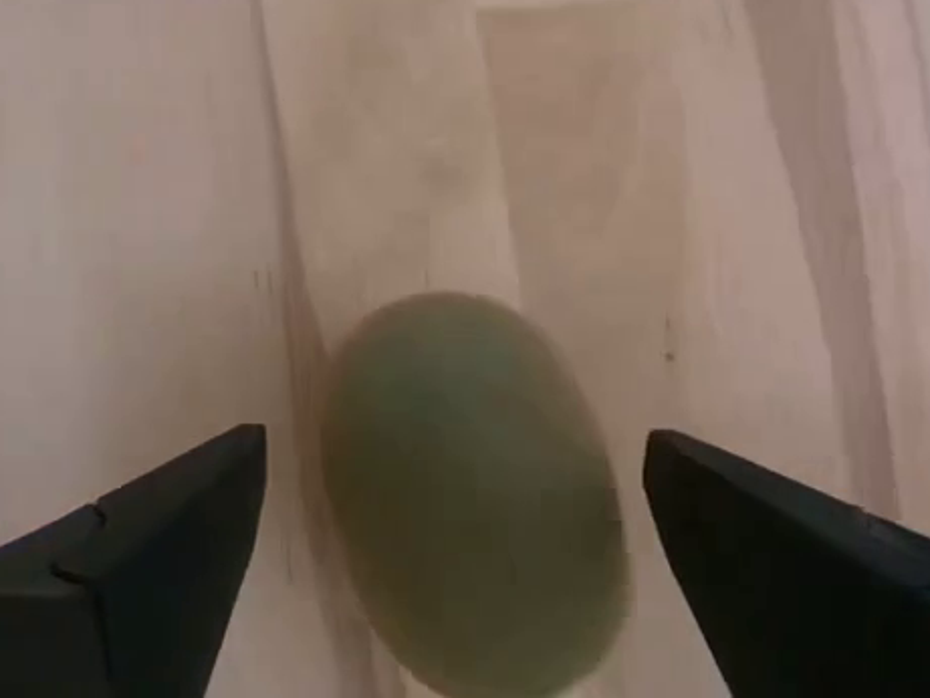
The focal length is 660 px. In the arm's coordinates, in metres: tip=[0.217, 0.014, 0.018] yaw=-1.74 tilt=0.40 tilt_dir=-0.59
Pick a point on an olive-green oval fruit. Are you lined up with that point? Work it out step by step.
Olive-green oval fruit: at (473, 491)
Where the gripper would land: (441, 432)
Offset right in the picture ≈ 0.006 m
Offset up in the picture ≈ -0.011 m
Picture right, in the arm's axes = (cos(yaw), sin(yaw)) = (cos(-1.74), sin(-1.74)) = (-0.168, -0.986)
Picture up, in the arm's axes = (-sin(yaw), cos(yaw)) = (0.986, -0.168)
Move = offset right × picture right + offset up × picture up = 0.006 × (-0.168, -0.986) + (-0.011) × (0.986, -0.168) = (-0.012, -0.004) m
New position = tip + move = (0.217, 0.014) + (-0.012, -0.004) = (0.205, 0.010) m
Length of the move = √((-0.012)² + (-0.004)²) = 0.013 m
Lined up (within 0.02 m)? 0.013 < 0.02, so yes
